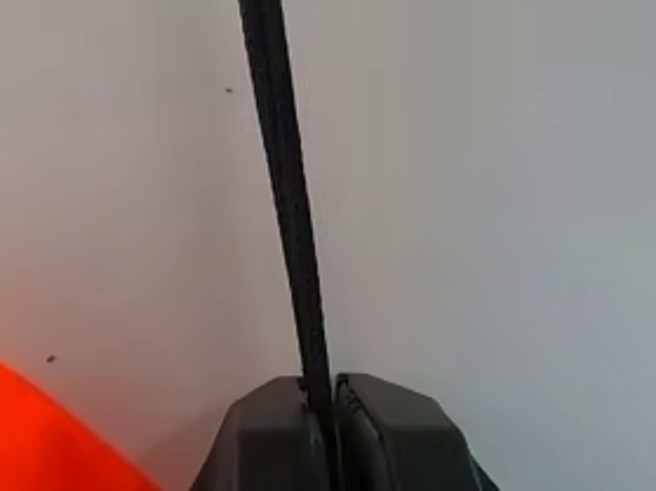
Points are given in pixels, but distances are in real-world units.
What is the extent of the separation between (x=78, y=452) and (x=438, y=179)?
48 millimetres

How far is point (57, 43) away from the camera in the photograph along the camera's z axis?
100 mm

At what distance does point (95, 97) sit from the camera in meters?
0.10

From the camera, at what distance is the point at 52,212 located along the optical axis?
9.8 cm

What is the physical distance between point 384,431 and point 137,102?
4.5 cm

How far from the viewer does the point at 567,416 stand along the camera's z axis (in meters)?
0.10

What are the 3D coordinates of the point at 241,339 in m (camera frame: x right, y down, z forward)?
(-0.009, 0.010, 0.097)

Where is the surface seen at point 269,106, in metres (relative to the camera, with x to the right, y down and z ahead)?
(-0.006, -0.014, 0.097)

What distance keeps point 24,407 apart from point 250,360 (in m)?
0.02

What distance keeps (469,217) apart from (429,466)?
36 mm

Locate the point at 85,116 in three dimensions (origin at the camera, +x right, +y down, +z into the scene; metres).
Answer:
(-0.026, -0.014, 0.099)

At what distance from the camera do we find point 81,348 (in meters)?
0.10

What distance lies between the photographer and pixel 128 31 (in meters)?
0.10

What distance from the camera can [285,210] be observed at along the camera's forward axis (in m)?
0.10

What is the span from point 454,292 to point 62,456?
0.04 meters

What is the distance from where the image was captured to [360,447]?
7.8cm

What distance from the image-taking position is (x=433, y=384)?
10.1 cm
